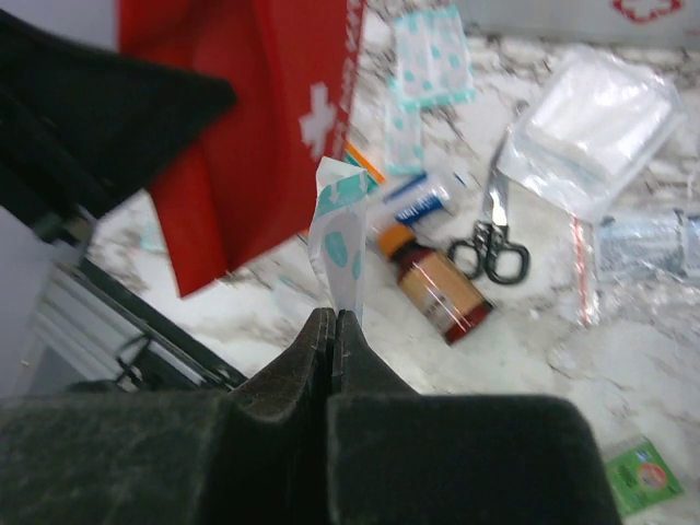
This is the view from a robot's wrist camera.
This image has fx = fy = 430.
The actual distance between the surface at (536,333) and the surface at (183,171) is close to 10.5 inches.
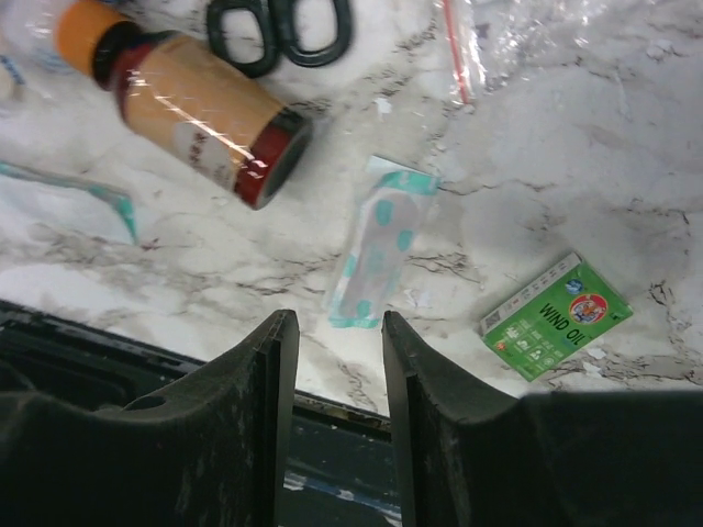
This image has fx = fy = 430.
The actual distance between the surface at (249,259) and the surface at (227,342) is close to 2.5 inches.
